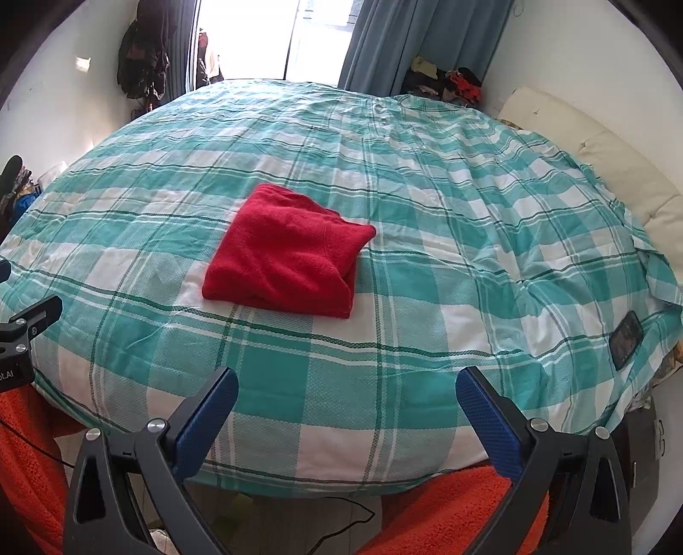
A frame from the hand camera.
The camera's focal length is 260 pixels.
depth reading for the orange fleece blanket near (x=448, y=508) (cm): 18.2
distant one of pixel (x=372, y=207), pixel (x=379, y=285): pixel (x=372, y=207)
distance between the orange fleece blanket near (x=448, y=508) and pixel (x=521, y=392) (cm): 18.6
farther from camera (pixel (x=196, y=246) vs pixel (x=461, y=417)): pixel (x=196, y=246)
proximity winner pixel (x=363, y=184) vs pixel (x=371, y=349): pixel (x=371, y=349)
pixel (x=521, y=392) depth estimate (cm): 28.1
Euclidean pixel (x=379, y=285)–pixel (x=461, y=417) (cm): 20.0
